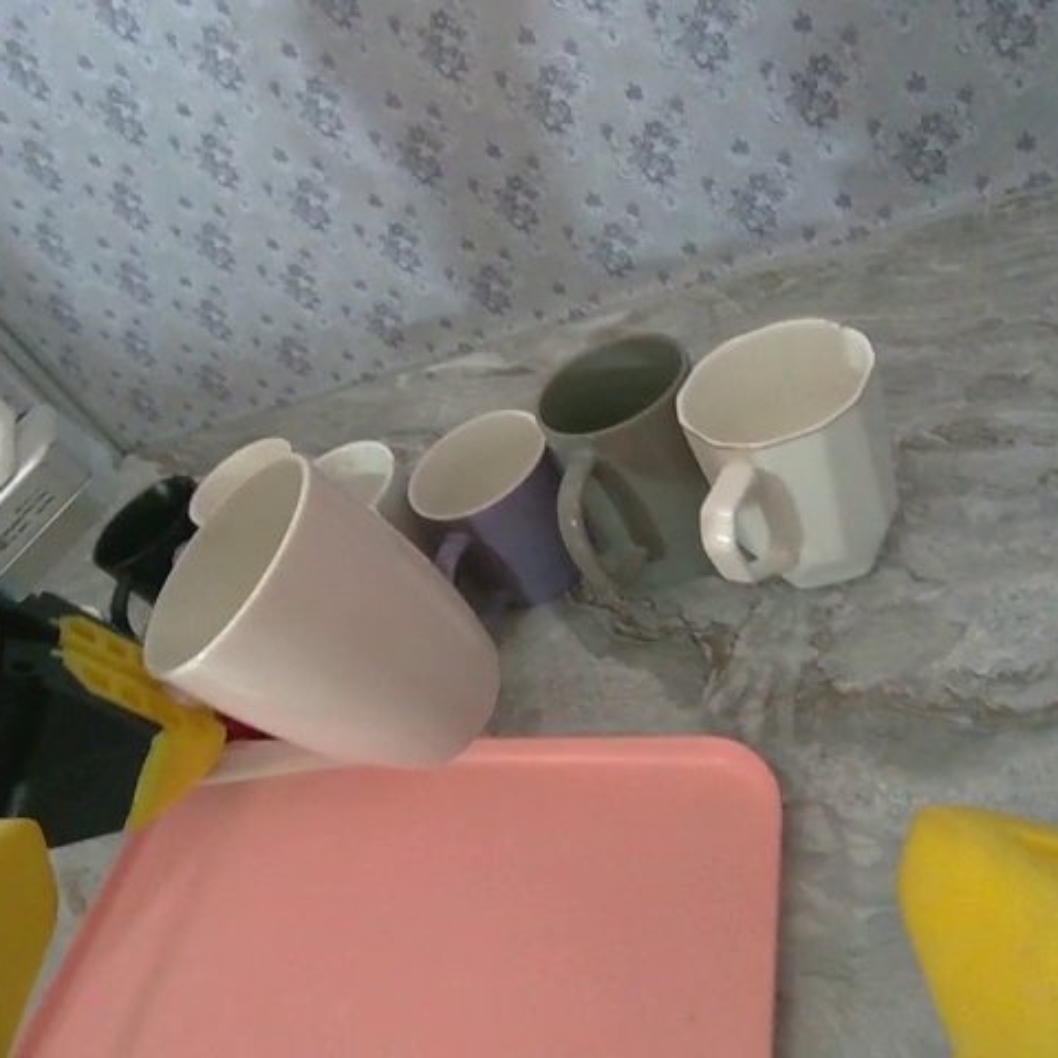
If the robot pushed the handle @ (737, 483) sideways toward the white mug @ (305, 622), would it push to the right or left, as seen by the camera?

left

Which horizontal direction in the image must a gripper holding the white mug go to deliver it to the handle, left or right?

right

